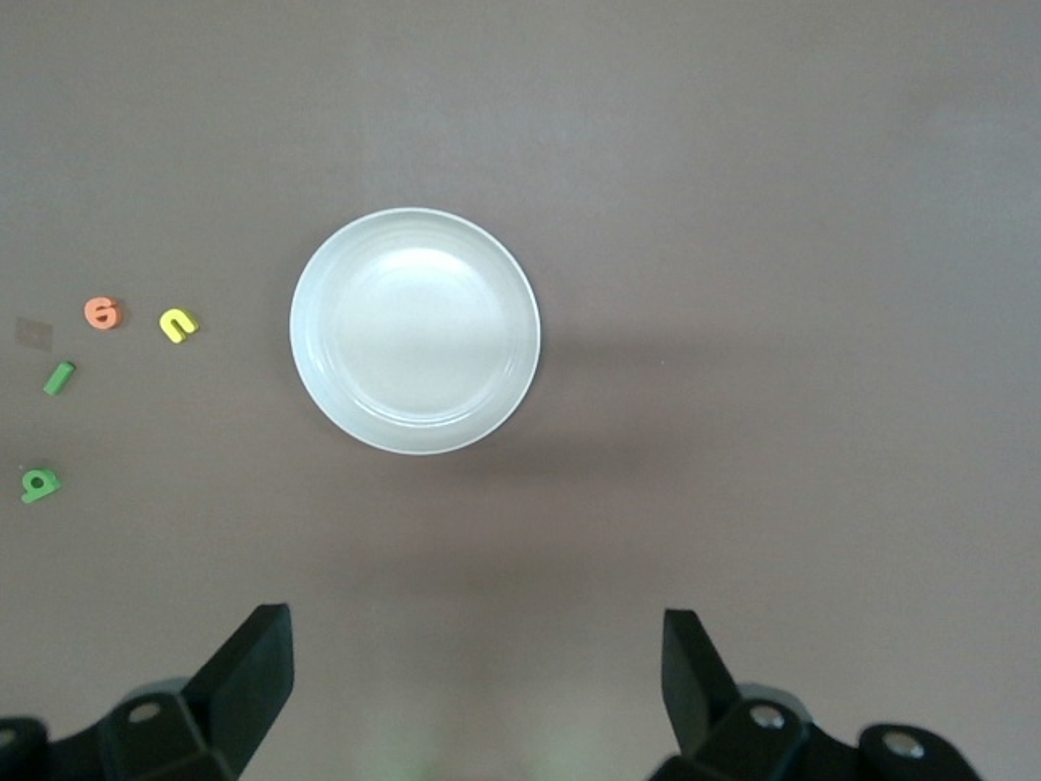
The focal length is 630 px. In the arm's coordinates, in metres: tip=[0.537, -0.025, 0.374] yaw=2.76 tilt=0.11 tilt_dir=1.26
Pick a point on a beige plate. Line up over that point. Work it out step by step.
Beige plate: pixel (415, 329)
Going straight down, the gripper lands at: (503, 366)
Gap right in the picture: about -0.072 m
Gap up in the picture: about 0.031 m
Picture right, in the arm's axes = (cos(yaw), sin(yaw)) = (cos(2.76), sin(2.76)) = (-0.928, 0.372)
Picture up, in the arm's axes = (-sin(yaw), cos(yaw)) = (-0.372, -0.928)
Move = gap right * picture right + gap up * picture up = -0.072 * (-0.928, 0.372) + 0.031 * (-0.372, -0.928) = (0.055, -0.056) m
Target = tip + move = (0.537, -0.025) + (0.055, -0.056) = (0.592, -0.081) m
Distance to move = sqrt(0.055^2 + (-0.056)^2) = 0.078 m
Lined up already (within 0.02 m)? 0.078 >= 0.02, so no
